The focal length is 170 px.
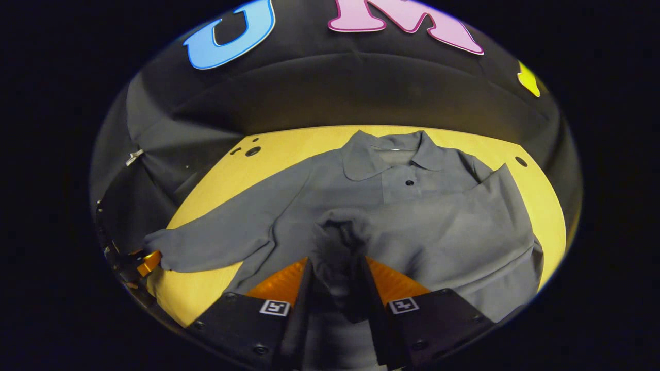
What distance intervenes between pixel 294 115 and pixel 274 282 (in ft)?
1.577

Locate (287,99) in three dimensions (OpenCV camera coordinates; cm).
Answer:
(-11.9, -28.2, 38.1)

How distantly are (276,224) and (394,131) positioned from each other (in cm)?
39.0

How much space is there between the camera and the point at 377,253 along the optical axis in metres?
0.172

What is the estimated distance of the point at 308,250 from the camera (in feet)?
0.656

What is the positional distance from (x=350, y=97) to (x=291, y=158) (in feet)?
0.770

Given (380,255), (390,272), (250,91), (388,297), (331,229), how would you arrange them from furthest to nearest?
(250,91) > (331,229) > (380,255) > (390,272) > (388,297)

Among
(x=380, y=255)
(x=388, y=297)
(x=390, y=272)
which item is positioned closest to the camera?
(x=388, y=297)

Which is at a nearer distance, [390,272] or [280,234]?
[390,272]

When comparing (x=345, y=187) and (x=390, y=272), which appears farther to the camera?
(x=345, y=187)

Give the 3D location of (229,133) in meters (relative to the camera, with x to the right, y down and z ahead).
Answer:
(-0.381, -0.240, 0.508)

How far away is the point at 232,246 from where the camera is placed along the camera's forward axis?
0.216 m

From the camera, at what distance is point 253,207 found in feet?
0.918

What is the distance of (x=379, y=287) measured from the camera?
0.274 ft

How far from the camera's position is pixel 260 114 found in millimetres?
435

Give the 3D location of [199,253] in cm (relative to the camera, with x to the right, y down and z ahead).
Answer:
(-23.9, 13.1, 20.8)

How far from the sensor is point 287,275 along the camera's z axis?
0.338ft

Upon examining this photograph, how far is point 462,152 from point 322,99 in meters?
0.375

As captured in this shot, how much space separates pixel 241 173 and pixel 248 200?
136 mm

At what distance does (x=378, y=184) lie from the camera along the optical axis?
278 mm

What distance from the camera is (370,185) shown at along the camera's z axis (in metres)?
0.279

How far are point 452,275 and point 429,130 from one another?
42.7 centimetres
